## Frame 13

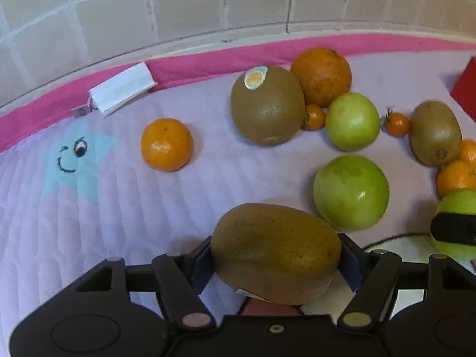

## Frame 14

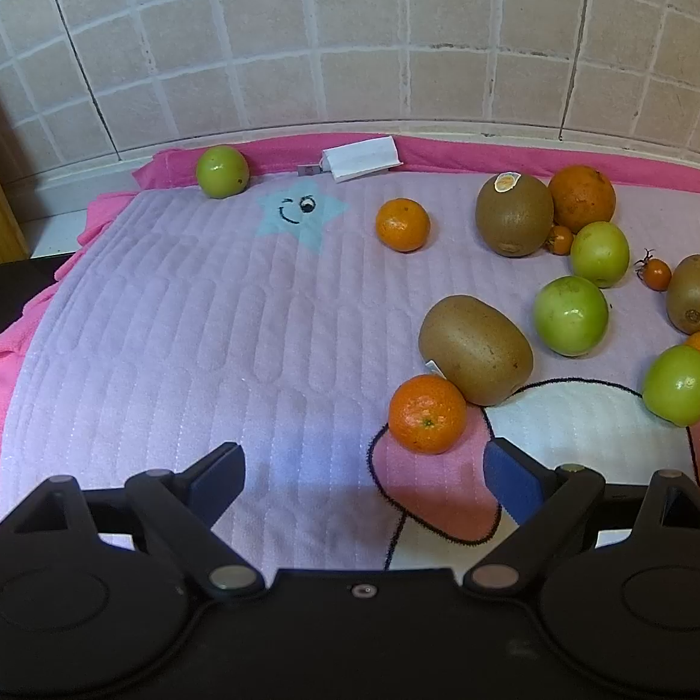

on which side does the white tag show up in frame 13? left
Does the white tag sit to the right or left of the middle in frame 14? right
